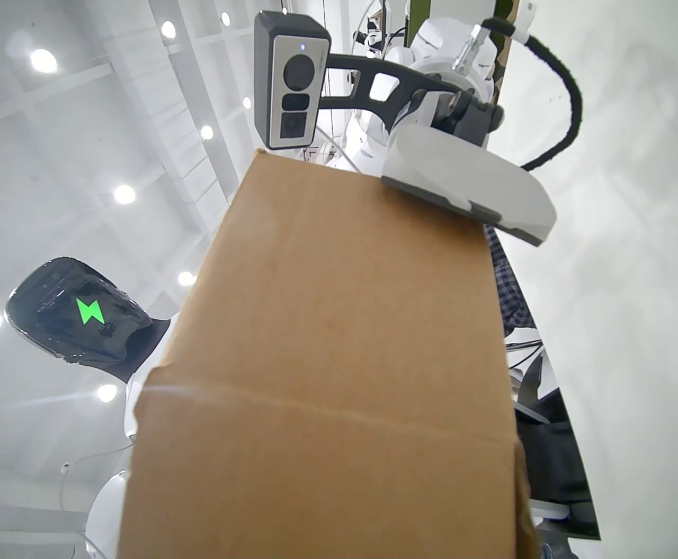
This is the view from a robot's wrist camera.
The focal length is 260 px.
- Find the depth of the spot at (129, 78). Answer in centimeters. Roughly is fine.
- 333 centimeters.
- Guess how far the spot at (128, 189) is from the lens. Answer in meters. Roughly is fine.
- 3.69 meters.
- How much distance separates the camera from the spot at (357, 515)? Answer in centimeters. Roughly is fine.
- 5 centimeters.
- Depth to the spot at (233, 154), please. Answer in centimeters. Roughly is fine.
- 514 centimeters.
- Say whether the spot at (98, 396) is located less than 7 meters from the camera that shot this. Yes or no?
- Yes.
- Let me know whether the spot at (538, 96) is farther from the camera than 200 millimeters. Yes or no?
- Yes.
